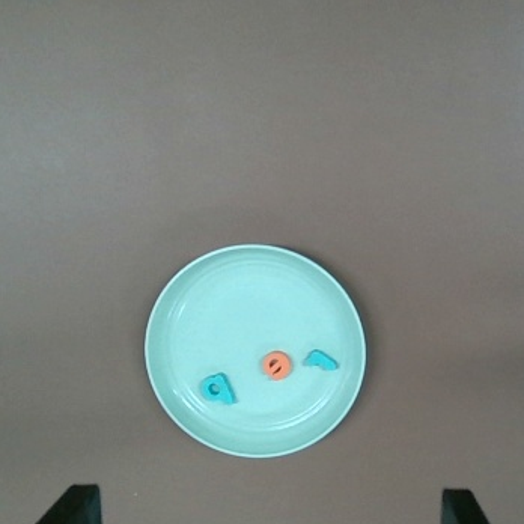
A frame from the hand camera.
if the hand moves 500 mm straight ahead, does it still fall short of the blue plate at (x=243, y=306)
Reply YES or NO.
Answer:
NO
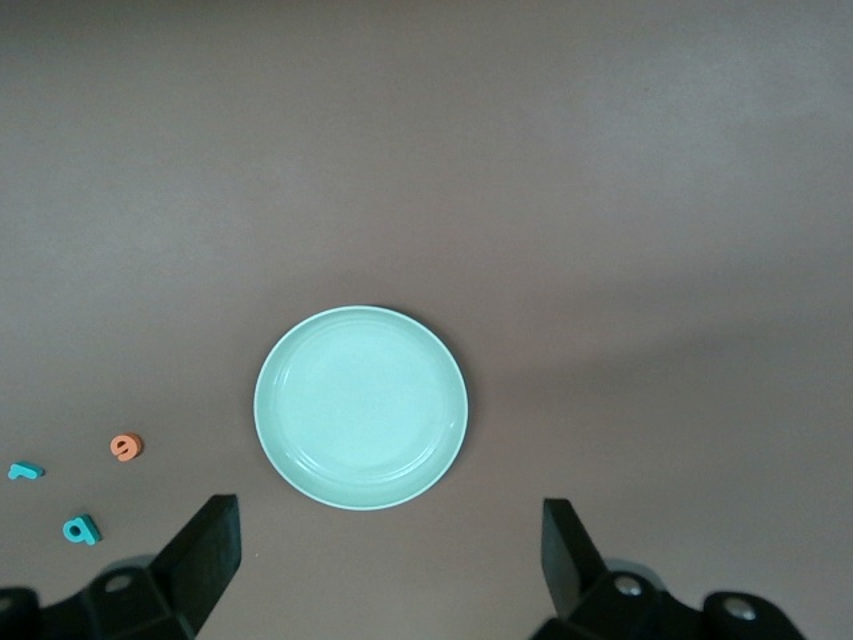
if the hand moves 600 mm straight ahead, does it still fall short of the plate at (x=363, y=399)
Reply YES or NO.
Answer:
NO
